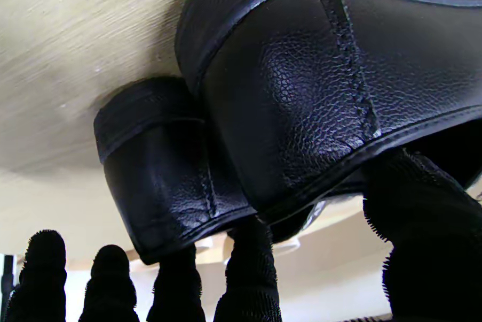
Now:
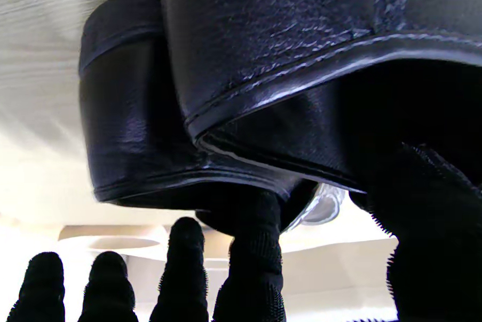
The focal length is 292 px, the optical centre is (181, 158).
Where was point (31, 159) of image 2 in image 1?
[86, 213]
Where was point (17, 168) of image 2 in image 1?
[74, 222]
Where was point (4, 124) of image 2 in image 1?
[63, 195]
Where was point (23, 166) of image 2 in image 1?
[79, 220]
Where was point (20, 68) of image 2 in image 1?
[75, 155]
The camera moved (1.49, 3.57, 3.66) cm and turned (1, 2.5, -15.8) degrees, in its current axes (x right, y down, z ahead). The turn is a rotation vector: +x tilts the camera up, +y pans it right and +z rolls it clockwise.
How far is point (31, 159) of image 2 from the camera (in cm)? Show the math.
Same point in image 1: (86, 213)
Lens distortion: small
Without the rotation = (86, 213) rotated by (-1, -2.5, 15.8) degrees = (59, 189)
Parallax in y = 189 - 159 = 30 px
Pixels from centre = 189 - 158 = 31 px
Depth = (focal length * move down - pixels from centre * move ahead) / parallax = (292 * 3.57 - 31 * 3.66) / 30 = (1042.44 - 113.46) / 30 = 928.98 / 30 = 31.0 cm
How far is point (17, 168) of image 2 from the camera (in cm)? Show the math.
Same point in image 1: (74, 222)
Lens distortion: small
Without the rotation = (74, 222) rotated by (-1, -2.5, 15.8) degrees = (45, 194)
Parallax in x = 45 - 17 = 28 px
Pixels from centre = 45 - 181 = -136 px
Depth = (focal length * move right - pixels from centre * move ahead) / parallax = (292 * 1.49 - (-136) * 3.66) / 28 = (435.08 - (-497.76)) / 28 = 932.84 / 28 = 33.3 cm
